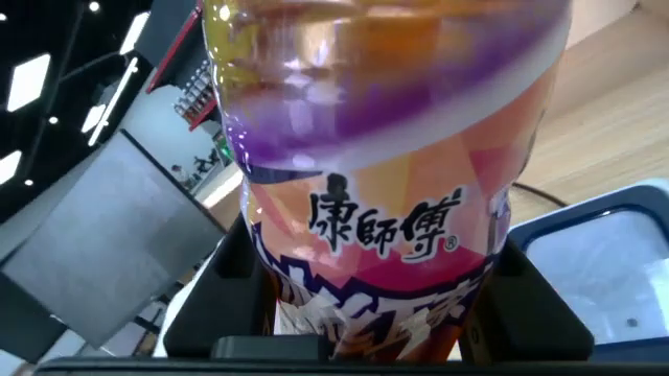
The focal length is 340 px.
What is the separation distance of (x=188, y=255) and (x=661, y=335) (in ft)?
2.414

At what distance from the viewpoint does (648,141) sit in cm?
27.9

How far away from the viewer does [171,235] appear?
71.9cm

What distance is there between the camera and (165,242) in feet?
2.399

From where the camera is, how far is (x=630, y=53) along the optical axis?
35.2 cm

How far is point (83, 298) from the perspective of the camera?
2.824 feet

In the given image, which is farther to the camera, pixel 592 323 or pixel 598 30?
pixel 598 30

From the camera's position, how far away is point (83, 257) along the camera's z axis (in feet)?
2.665

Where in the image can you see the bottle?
(387, 157)

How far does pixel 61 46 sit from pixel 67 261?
11.774 ft

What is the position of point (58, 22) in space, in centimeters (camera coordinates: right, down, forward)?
(-250.0, -153.6, 313.5)

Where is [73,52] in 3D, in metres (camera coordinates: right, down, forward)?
(-2.660, -1.418, 3.533)

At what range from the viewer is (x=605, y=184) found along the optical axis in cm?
28.4

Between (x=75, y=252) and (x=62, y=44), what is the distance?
3597 millimetres

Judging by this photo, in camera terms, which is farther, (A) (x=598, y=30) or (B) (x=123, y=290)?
(B) (x=123, y=290)

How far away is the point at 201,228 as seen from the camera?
0.692 m

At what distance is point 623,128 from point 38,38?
13.774ft

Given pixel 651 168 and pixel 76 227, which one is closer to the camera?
pixel 651 168
